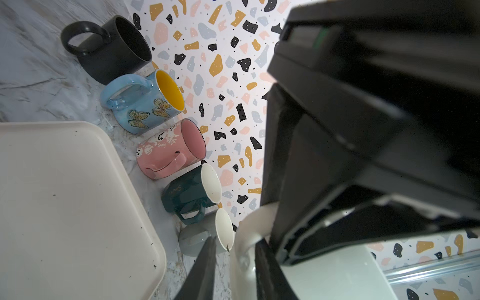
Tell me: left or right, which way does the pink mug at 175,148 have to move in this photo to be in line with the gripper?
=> Right
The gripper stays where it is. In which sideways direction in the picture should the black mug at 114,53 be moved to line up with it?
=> Right
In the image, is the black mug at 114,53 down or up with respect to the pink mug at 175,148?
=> Up
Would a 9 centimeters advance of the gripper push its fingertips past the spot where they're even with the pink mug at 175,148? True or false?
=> False
